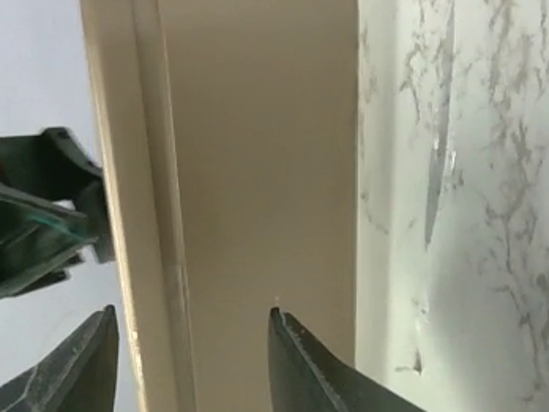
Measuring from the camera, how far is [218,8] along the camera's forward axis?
16.0 cm

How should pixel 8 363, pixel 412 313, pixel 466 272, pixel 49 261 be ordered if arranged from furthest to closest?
pixel 8 363, pixel 49 261, pixel 412 313, pixel 466 272

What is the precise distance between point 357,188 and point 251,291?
0.042 metres

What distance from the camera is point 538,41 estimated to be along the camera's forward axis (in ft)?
0.336

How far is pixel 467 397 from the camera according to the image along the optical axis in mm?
134

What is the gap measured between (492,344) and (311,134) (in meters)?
0.072

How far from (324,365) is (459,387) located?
0.046 metres

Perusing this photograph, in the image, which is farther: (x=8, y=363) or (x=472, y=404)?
(x=8, y=363)

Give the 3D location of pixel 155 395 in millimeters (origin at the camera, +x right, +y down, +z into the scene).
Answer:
(-37, 58, 185)

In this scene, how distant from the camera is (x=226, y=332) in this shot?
0.183m

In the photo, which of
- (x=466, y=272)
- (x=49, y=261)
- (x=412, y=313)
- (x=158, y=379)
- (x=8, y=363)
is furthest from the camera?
(x=8, y=363)

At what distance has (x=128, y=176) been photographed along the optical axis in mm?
161

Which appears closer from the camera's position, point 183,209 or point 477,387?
point 477,387

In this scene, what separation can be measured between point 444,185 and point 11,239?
9.93 inches

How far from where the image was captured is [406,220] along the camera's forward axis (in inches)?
6.03

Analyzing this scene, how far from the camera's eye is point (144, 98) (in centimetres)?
15.6

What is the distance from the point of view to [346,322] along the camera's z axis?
0.193 m

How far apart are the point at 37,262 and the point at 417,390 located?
0.222m

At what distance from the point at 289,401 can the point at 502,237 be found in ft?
0.162

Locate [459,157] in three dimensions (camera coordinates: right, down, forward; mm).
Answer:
(36, -10, 128)

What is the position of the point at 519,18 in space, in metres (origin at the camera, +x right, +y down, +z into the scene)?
(0.039, -0.030, 0.106)

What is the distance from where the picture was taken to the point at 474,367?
0.429 ft
